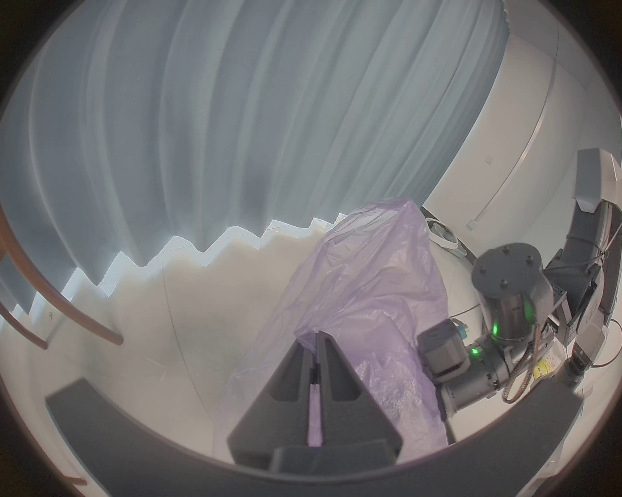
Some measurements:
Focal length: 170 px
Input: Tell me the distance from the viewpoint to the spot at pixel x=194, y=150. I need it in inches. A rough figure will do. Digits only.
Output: 11
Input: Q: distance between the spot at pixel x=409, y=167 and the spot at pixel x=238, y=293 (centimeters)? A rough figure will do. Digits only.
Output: 119
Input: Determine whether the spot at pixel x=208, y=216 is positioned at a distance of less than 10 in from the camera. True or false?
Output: False
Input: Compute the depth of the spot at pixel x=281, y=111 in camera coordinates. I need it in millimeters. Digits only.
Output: 352
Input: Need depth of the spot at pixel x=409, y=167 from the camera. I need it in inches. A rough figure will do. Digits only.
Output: 37
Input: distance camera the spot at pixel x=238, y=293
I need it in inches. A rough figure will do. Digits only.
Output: 19
